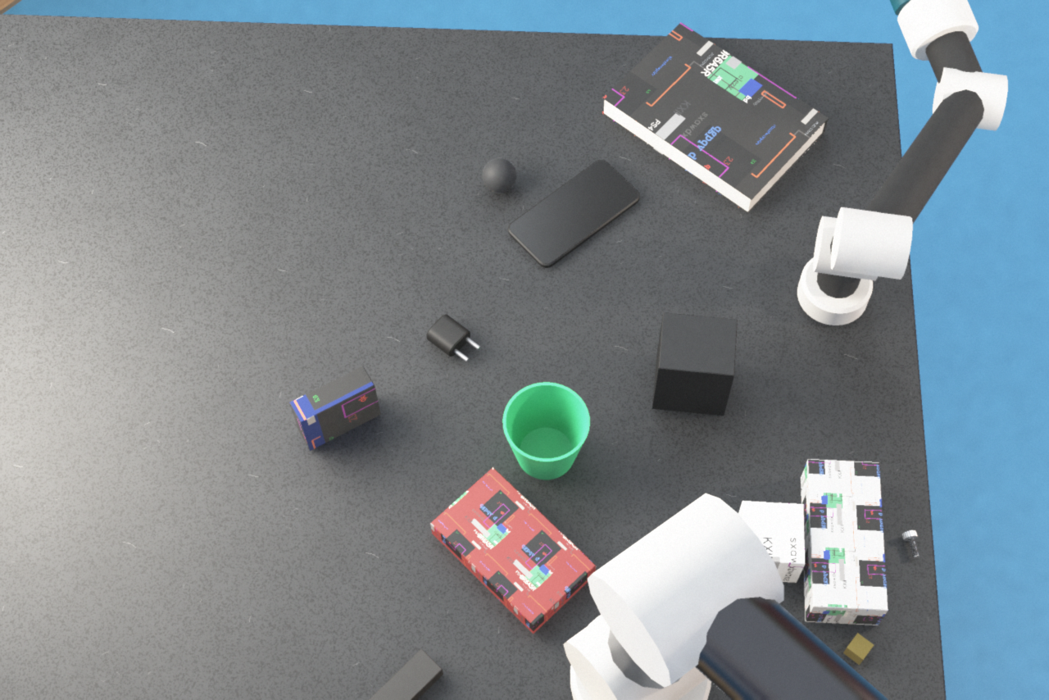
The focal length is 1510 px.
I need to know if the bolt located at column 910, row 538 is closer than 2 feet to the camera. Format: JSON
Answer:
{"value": false}
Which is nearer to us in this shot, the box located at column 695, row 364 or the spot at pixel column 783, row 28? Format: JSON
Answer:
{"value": "box located at column 695, row 364"}
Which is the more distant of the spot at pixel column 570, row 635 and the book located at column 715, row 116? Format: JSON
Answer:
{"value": "book located at column 715, row 116"}
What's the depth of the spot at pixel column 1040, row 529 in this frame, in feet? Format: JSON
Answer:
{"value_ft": 7.4}
